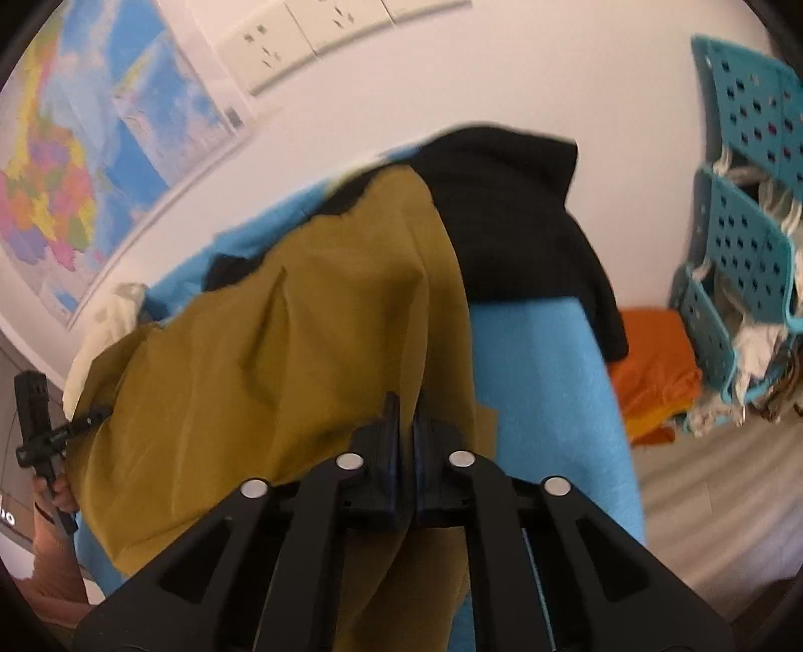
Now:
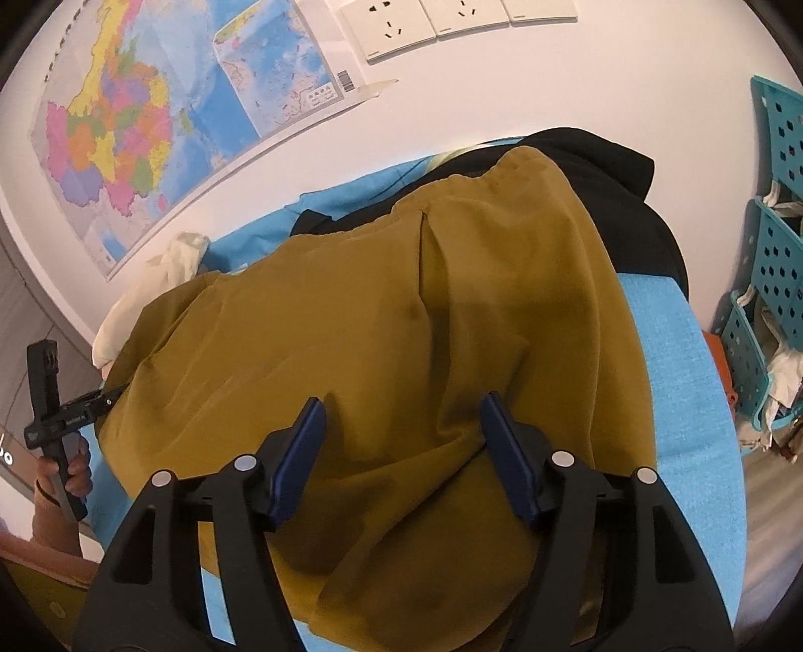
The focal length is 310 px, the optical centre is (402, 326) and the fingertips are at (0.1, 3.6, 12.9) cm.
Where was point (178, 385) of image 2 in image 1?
[122, 447]
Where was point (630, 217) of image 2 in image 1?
[516, 237]
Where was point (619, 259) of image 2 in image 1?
[501, 289]
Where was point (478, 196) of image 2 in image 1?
[335, 240]
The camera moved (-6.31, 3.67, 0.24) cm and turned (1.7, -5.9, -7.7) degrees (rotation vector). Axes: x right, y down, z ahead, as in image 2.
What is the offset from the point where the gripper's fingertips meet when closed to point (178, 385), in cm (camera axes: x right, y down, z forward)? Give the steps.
Match in image 1: (122, 447)
Lens distortion: too large to triangulate
Estimated depth ≈ 17.7 cm
Right of the camera ≈ -16.1 cm
Down from the camera ≈ 4.3 cm
From the fingertips = (right, down, depth) - fingertips = (-16.1, 4.3, 17.7) - (0.1, 3.6, 12.9) = (-16.2, 0.7, 4.8) cm
Would closing now pinch that exact spot? no
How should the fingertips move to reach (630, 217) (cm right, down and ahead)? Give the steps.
Match in image 1: (516, 237)
Lens distortion: too large to triangulate
Estimated depth ≈ 16.3 cm
Right of the camera ≈ 15.9 cm
Down from the camera ≈ -7.6 cm
From the fingertips = (right, down, depth) - fingertips = (15.9, -7.6, 16.3) - (0.1, 3.6, 12.9) = (15.8, -11.2, 3.4) cm
Would closing now pinch that exact spot? no
